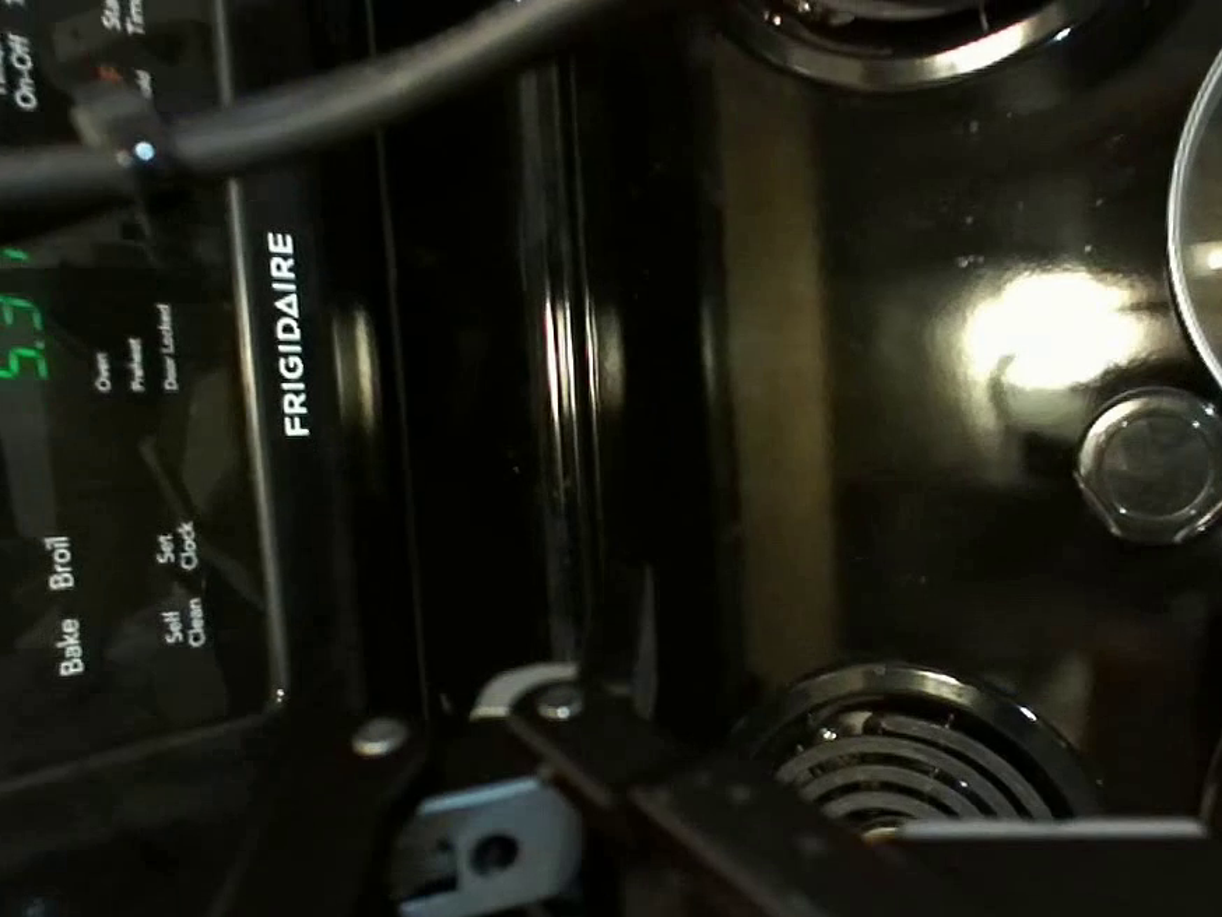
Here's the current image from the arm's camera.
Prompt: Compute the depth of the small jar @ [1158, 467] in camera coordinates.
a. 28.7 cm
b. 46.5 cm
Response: a.

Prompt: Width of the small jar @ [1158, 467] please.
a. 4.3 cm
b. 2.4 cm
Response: a.

